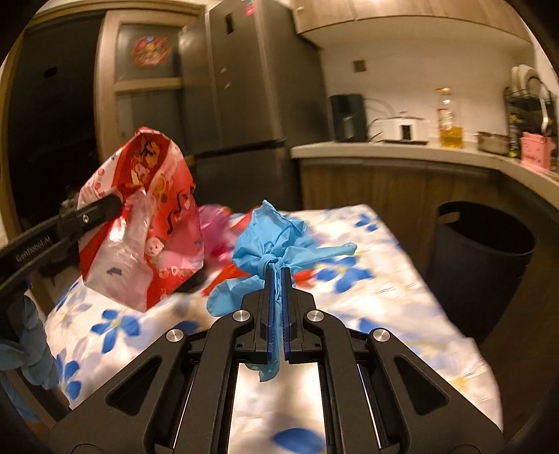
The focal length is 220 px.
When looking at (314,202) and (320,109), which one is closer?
(314,202)

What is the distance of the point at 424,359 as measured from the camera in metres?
0.148

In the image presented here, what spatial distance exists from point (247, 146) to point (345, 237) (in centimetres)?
76.4

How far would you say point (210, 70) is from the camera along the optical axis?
943 millimetres

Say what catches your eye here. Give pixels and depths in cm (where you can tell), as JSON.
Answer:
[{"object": "dark round trash bin", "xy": [482, 258]}, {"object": "knotted blue disposable glove", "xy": [273, 241]}, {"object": "kitchen counter", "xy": [402, 150], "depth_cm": 71.6}]

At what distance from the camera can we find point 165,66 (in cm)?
106.4

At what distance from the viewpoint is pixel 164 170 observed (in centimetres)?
15.8

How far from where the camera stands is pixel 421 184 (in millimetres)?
727

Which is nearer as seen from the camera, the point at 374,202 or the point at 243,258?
the point at 243,258

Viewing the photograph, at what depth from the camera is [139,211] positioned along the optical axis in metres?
0.142

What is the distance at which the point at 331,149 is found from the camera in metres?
0.901

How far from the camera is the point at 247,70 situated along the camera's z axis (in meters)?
0.828

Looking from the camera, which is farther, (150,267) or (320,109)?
(320,109)

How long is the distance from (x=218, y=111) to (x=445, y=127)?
1249 mm

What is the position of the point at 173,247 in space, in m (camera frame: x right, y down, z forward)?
(-0.087, 0.021, 0.163)

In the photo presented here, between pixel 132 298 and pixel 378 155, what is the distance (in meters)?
0.912

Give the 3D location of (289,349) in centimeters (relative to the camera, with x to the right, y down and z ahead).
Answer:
(0.5, 4.6, 6.7)

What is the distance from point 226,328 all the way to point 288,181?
3.220 ft
